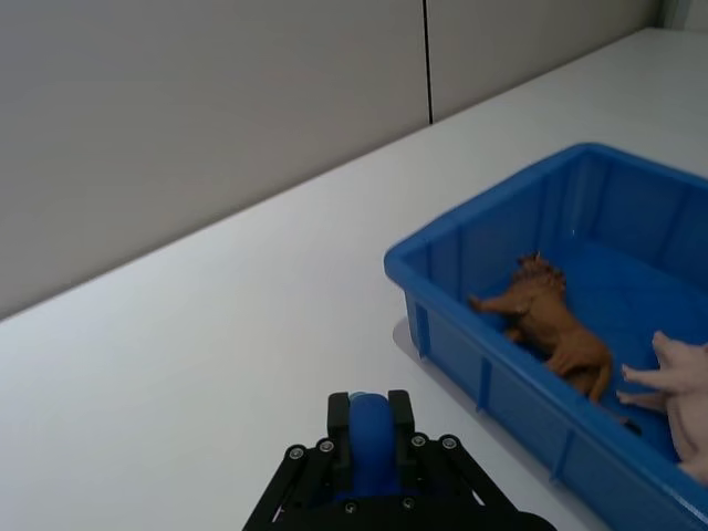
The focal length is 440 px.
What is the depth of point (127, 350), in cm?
29.9
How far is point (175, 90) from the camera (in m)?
0.35
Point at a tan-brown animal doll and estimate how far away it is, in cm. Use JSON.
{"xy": [542, 321], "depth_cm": 23.5}
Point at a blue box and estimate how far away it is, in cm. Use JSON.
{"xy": [615, 218], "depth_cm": 28.9}
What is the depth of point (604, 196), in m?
0.29
